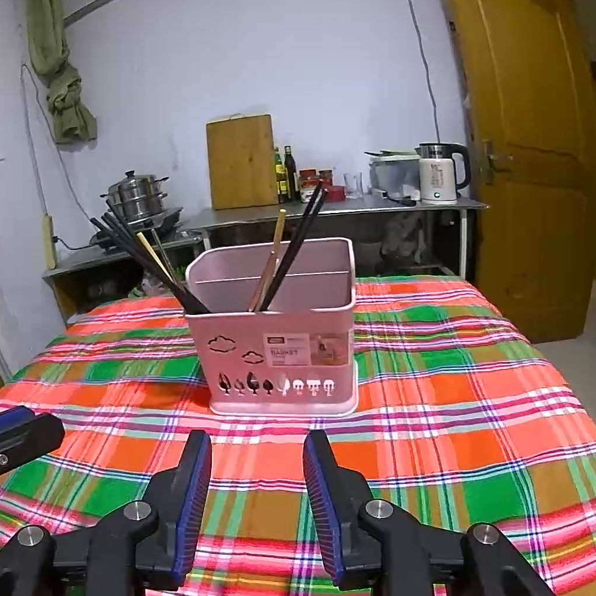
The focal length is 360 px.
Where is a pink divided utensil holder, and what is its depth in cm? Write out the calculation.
Pixel: (284, 361)
Endpoints: (190, 331), (352, 326)
Span in the image = sqrt((352 - 190)^2 + (331 - 326)^2) = 162 px
Physical span: about 13.7 cm
Depth = focal length * physical span / span in the image = 360 * 13.7 / 162 = 30.4 cm
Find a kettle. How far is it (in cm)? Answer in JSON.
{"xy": [437, 167], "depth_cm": 106.2}
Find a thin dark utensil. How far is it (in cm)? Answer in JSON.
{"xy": [281, 270], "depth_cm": 25.9}
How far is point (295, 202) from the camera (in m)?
1.526
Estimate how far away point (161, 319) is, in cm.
60.0
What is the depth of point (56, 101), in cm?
123.3
